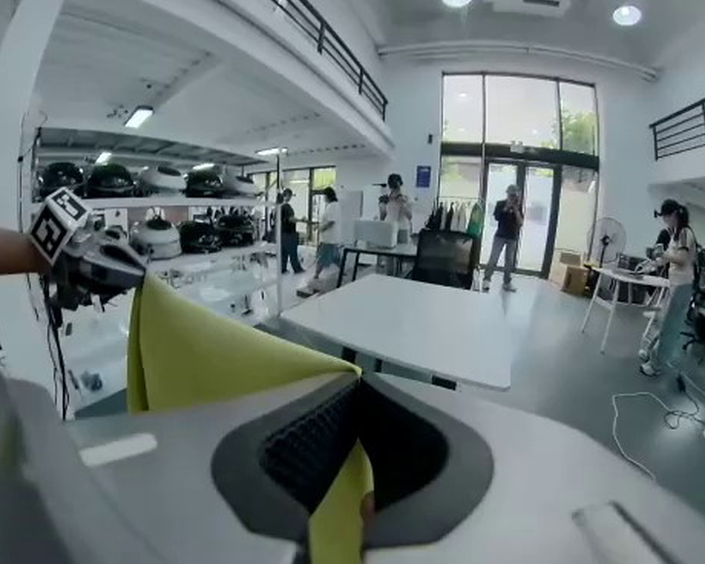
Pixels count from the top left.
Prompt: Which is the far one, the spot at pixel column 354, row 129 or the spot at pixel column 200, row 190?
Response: spot at pixel column 354, row 129

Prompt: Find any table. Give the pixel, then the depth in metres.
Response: column 409, row 327, 0.7 metres

